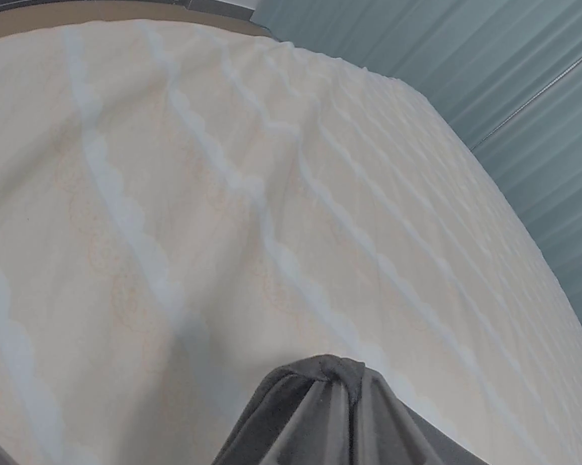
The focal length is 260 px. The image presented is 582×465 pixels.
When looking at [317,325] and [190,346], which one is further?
[317,325]

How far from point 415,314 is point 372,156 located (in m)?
0.203

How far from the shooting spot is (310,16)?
1.331 meters

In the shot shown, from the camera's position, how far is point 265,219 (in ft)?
0.566

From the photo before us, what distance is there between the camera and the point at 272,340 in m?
0.133

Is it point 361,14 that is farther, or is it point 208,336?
point 361,14

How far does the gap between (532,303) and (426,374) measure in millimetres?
432

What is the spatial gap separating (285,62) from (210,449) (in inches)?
15.88

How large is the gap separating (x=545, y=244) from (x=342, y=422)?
1.464 m

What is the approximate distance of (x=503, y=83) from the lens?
81.2 cm

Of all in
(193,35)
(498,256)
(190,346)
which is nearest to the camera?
(190,346)

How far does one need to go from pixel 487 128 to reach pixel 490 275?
101.5 centimetres

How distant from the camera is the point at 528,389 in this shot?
213 mm

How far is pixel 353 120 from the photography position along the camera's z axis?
341 mm

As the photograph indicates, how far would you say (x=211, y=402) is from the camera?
103mm

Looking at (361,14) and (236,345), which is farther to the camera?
(361,14)

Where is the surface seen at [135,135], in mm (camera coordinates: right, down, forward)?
(-106, -63, 161)

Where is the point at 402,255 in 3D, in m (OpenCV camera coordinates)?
(0.102, 0.022, 0.226)

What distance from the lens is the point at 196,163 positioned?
6.89 inches

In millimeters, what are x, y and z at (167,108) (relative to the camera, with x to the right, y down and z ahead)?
(-97, -93, 186)

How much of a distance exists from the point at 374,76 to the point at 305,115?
454mm

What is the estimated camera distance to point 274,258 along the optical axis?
0.162 m

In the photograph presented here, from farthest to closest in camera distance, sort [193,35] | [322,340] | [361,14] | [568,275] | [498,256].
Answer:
1. [361,14]
2. [568,275]
3. [498,256]
4. [193,35]
5. [322,340]
